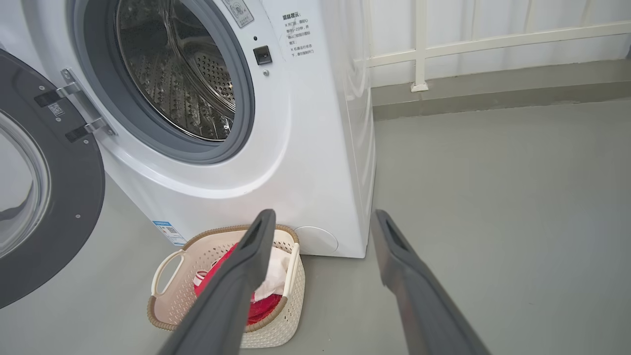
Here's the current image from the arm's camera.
**Depth to the surface at 172,30, please.**
65.4 cm

**Which is farther away in this picture, the surface at 400,117 or the surface at 546,315?**
the surface at 400,117

**Is it more than 100 cm from the camera to the surface at 366,119? (yes/no)**
no

**How do the surface at 106,307 and the surface at 413,135 compare, which is closer to the camera?**
the surface at 106,307

**How far does the surface at 543,143 lie from the point of view of this shot?**
74.1 cm

**how far the surface at 366,119 from the surface at 543,143**
60.8 cm

